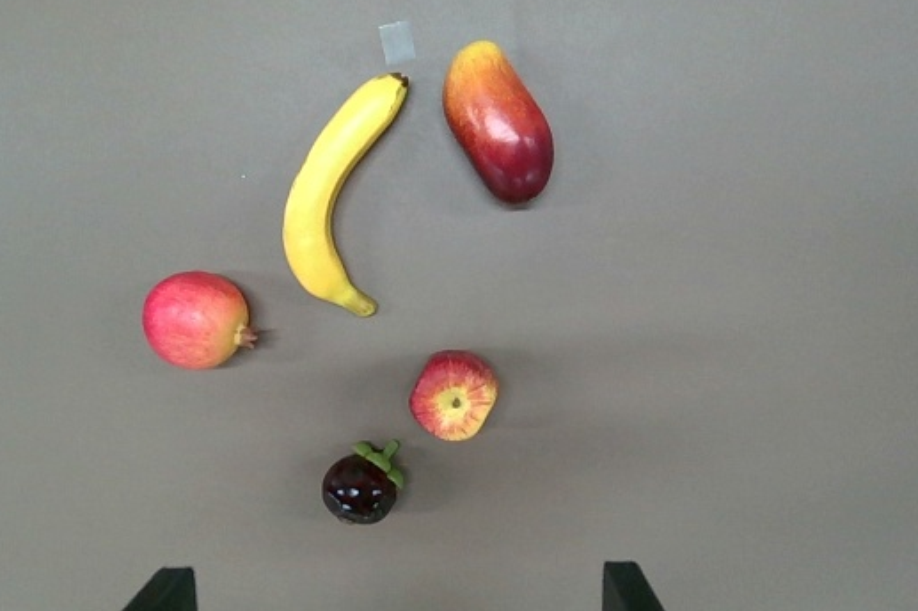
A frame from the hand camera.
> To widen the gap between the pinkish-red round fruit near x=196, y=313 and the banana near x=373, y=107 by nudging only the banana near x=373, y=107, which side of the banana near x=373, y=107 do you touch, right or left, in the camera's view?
Left
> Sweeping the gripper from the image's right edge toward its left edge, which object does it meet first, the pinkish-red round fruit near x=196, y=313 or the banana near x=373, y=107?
The banana
